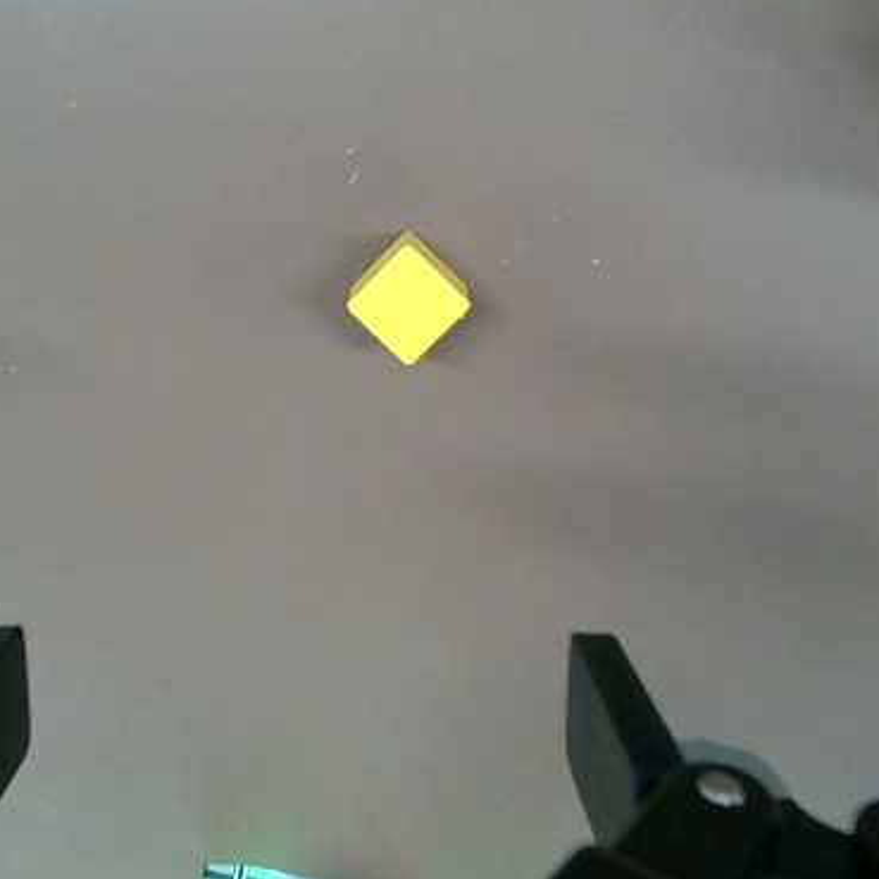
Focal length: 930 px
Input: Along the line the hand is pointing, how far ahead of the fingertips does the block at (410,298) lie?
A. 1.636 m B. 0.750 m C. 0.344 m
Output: C. 0.344 m
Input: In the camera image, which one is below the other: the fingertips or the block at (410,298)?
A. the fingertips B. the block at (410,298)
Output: A. the fingertips
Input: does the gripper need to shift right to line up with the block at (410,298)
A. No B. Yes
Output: B. Yes
